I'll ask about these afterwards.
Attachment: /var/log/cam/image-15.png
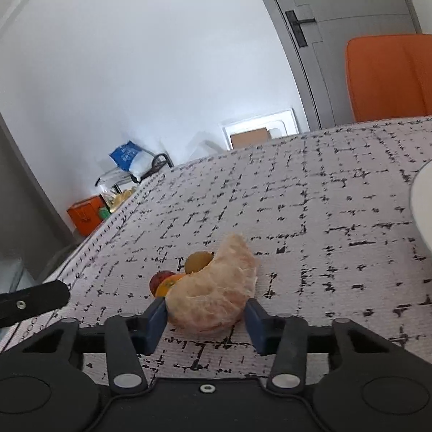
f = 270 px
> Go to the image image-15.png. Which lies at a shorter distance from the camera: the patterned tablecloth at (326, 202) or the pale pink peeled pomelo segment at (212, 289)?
pale pink peeled pomelo segment
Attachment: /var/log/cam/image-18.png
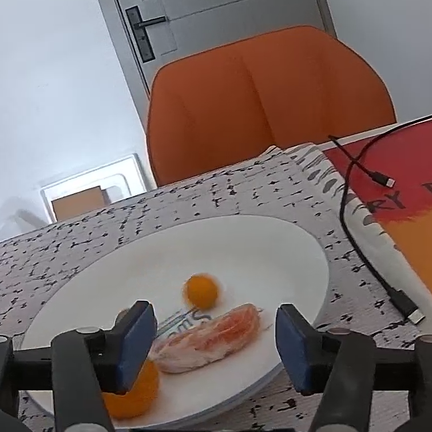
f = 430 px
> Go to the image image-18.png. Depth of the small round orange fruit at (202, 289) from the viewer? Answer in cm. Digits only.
28.7
